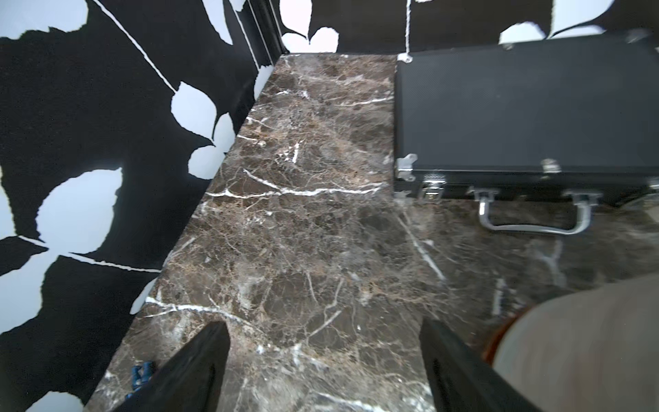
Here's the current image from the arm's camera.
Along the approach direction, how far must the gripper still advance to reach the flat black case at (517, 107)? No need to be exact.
Looks like 23 cm.
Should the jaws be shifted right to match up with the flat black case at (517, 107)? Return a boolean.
True
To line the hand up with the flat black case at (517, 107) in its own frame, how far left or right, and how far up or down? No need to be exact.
Move the gripper 23 cm right and 6 cm up.
